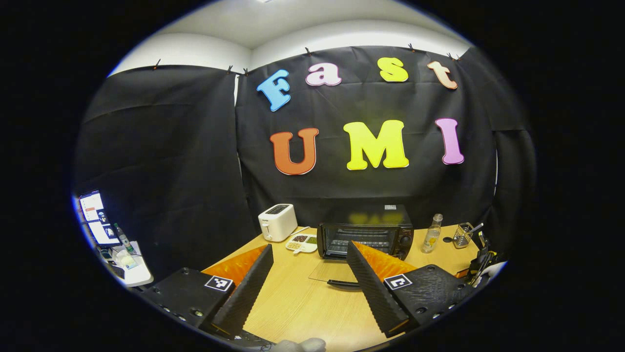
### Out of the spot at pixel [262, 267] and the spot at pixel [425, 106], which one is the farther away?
The spot at pixel [425, 106] is deeper.

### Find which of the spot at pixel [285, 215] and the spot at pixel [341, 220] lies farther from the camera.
The spot at pixel [285, 215] is the more distant one.

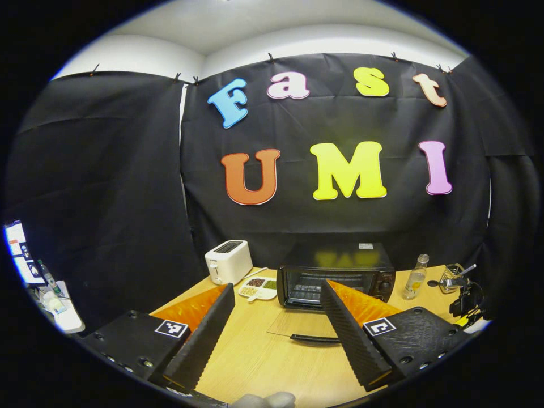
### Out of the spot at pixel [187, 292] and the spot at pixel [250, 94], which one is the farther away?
The spot at pixel [250, 94] is deeper.

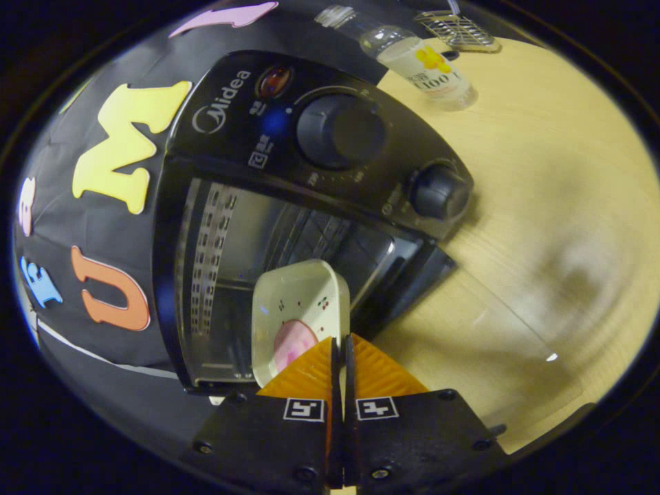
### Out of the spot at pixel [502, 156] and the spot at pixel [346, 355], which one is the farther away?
The spot at pixel [502, 156] is deeper.

